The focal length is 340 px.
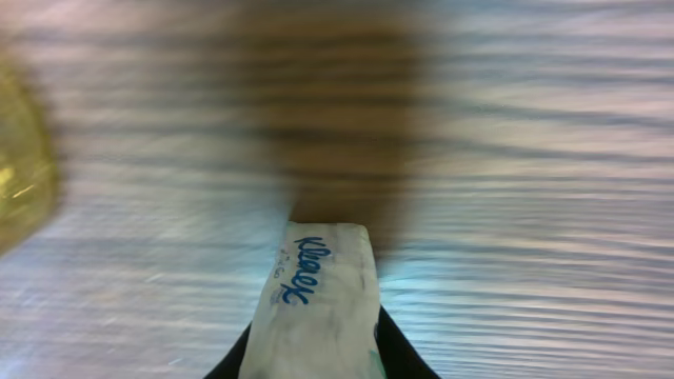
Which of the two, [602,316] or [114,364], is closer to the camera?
[602,316]

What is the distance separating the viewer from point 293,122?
0.279 ft

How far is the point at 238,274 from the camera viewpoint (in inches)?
4.12

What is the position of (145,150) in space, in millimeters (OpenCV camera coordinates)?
(-50, -10, 90)

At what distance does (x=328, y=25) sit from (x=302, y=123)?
2.3cm

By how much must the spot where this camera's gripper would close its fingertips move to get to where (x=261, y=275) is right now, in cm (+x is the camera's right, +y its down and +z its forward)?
(-2.2, -0.8, 1.0)

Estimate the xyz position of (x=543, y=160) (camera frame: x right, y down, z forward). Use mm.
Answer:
(53, -7, 85)

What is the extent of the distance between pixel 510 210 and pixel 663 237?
0.043 meters

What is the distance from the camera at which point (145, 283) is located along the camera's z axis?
0.108m

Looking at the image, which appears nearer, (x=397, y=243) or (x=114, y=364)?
(x=397, y=243)

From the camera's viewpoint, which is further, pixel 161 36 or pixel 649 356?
pixel 649 356

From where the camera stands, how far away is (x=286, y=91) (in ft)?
0.269

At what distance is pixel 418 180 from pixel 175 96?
2.55 inches

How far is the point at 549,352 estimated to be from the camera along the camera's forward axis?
0.364 feet

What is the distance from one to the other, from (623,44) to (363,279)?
0.255 ft

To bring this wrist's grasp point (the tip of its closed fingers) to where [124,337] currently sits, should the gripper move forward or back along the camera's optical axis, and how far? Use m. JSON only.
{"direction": "forward", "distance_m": 0.024}

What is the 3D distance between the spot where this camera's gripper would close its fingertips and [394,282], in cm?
2.1

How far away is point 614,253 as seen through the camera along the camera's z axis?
0.095m

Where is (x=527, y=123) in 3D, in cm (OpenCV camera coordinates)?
(4.7, -1.6, 8.2)

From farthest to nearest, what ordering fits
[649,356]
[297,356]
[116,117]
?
1. [649,356]
2. [116,117]
3. [297,356]

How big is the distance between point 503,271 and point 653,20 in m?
0.068

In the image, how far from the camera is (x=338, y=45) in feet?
0.253

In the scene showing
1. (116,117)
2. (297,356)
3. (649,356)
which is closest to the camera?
(297,356)

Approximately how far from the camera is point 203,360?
0.121 meters

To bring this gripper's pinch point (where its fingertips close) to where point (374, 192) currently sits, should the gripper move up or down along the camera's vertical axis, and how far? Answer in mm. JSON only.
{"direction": "up", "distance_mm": 34}

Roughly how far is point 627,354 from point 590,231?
0.170 feet

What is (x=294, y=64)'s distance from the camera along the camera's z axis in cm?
7.9
